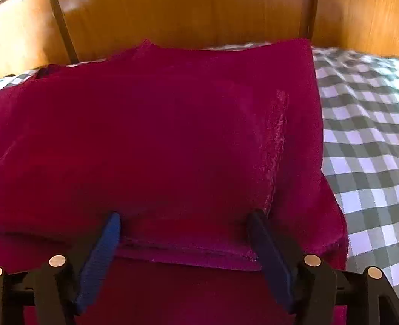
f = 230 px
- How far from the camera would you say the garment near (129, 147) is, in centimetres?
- About 12.8 centimetres.
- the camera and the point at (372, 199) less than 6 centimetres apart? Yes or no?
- no
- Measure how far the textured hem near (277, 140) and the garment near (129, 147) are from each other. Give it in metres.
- My estimate is 0.083 metres.
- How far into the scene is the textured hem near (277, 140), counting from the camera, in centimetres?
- Approximately 12.8 centimetres.
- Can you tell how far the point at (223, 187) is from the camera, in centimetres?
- Approximately 11.5 centimetres.
